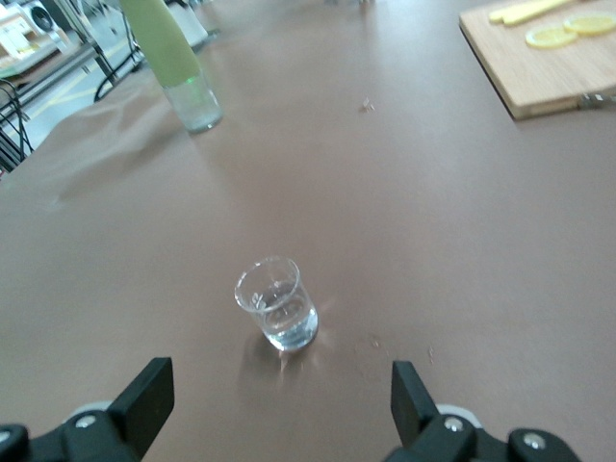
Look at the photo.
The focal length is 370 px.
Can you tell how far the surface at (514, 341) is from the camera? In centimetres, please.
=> 24.6 centimetres
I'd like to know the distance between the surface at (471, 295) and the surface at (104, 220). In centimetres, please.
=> 47.6 centimetres
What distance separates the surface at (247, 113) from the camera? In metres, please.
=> 0.636 metres
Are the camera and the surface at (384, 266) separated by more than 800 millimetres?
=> no
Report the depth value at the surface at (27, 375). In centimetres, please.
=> 35.1 centimetres
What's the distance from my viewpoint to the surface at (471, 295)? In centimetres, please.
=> 27.9 centimetres
